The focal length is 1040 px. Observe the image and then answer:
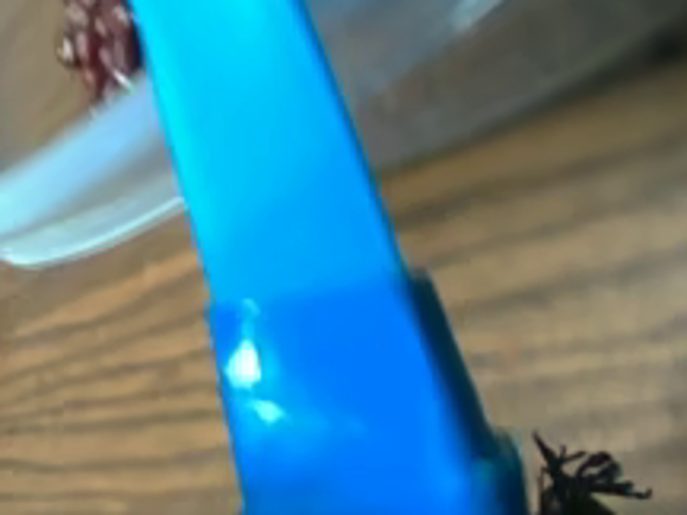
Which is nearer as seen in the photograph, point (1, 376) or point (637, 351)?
point (637, 351)

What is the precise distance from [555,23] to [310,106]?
0.06 metres

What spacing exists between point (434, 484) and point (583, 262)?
3.44 inches

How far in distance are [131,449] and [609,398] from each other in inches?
5.19

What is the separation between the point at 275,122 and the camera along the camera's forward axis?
0.261 feet

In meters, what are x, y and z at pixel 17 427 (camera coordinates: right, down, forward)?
(-0.094, 0.049, 0.296)

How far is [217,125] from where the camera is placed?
0.08m

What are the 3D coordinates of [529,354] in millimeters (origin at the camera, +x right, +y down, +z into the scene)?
(28, 14, 164)

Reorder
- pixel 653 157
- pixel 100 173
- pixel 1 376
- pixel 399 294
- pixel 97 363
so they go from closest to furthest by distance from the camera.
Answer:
1. pixel 399 294
2. pixel 100 173
3. pixel 653 157
4. pixel 97 363
5. pixel 1 376

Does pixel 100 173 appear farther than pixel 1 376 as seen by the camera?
No

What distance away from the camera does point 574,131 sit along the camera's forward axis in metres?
0.16

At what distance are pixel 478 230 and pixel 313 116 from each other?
9.8cm

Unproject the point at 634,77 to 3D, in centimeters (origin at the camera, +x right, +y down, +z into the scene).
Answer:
(4.2, -2.6, 15.3)

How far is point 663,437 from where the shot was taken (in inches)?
5.79

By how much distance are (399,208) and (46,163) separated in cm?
7.4

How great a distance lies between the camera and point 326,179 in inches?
3.07

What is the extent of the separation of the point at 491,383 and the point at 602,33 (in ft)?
0.19

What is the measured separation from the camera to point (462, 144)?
0.17 metres

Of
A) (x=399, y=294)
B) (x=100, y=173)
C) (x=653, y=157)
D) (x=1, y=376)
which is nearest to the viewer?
(x=399, y=294)

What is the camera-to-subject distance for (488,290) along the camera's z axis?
0.559ft

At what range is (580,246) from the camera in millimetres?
158

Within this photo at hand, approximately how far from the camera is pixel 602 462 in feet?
0.50

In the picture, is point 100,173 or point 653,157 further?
point 653,157
